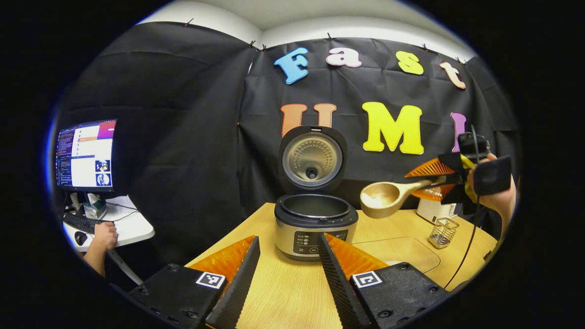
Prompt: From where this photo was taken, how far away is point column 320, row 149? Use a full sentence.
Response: Seen from the camera, point column 320, row 149 lies at a depth of 465 mm.

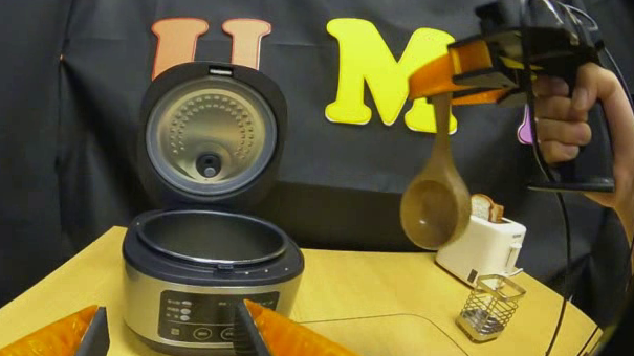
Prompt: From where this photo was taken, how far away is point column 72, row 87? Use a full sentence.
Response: Seen from the camera, point column 72, row 87 lies at a depth of 666 mm.

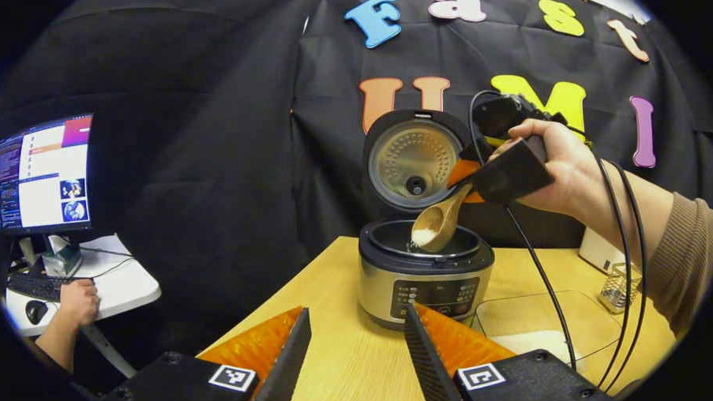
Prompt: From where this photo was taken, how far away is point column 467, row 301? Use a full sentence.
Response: Seen from the camera, point column 467, row 301 lies at a depth of 300 mm.

